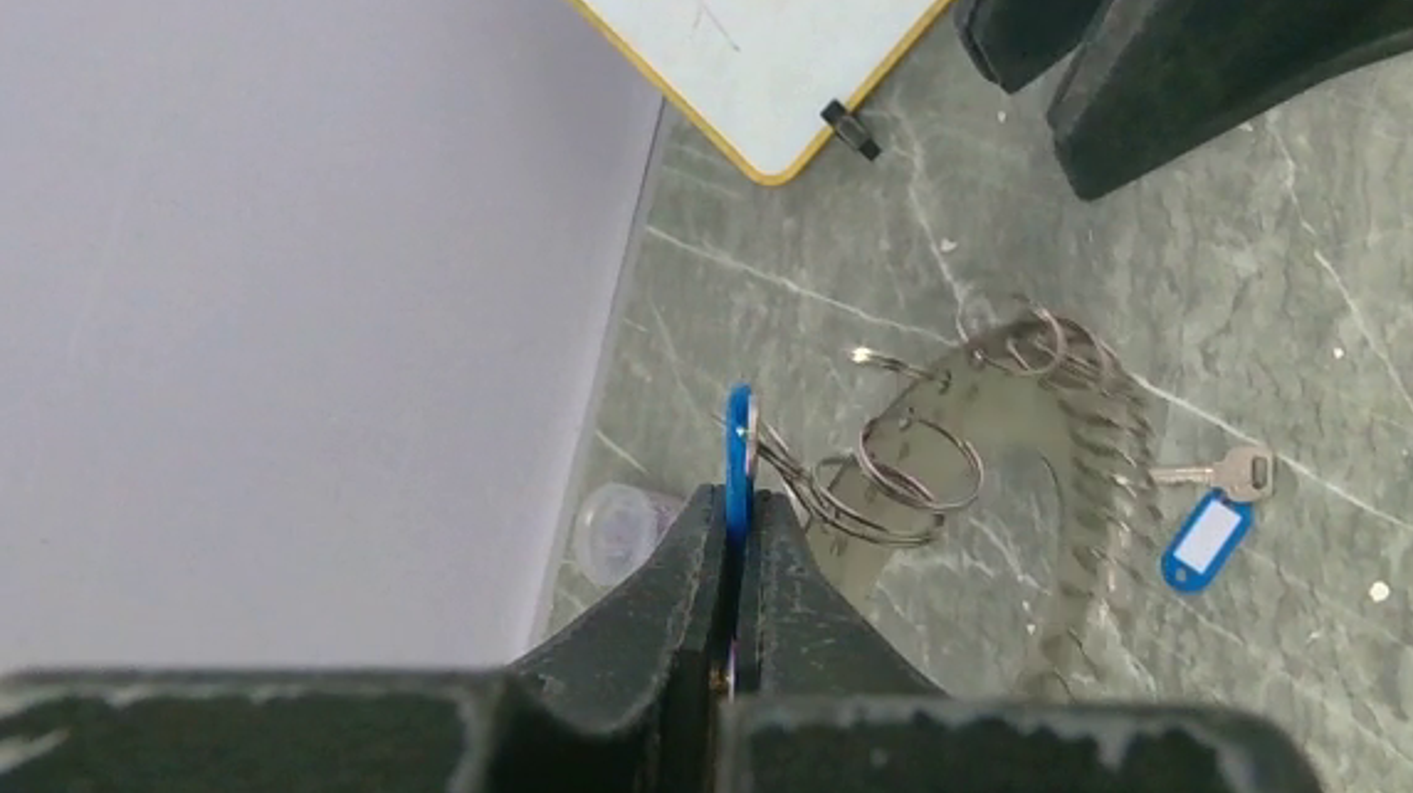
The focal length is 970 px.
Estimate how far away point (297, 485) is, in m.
0.556
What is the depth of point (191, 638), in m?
0.519
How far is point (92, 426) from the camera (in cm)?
47.5
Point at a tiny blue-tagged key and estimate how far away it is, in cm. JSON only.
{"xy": [1216, 524], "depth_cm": 41.0}
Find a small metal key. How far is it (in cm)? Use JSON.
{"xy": [1243, 473], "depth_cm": 40.9}
